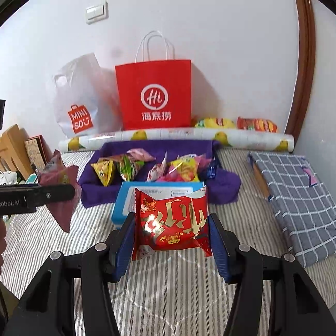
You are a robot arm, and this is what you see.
(1) How far does the camera sit from the red-and-gold snack packet at x=172, y=222? Tell me briefly.
Solution: Its depth is about 0.101 m.
(2) Give me the range from the camera to the spot at x=160, y=228. Tell me briefly.
Solution: About 0.100 m from the camera.
(3) Please compare the spot at x=211, y=202 and the spot at x=261, y=268 and say which is nearer to the camera. Tell me briefly.
Solution: It's the spot at x=261, y=268.
(4) which one closer to camera, the spot at x=45, y=124 or the spot at x=178, y=165? Tell me briefly.
Solution: The spot at x=178, y=165 is closest.
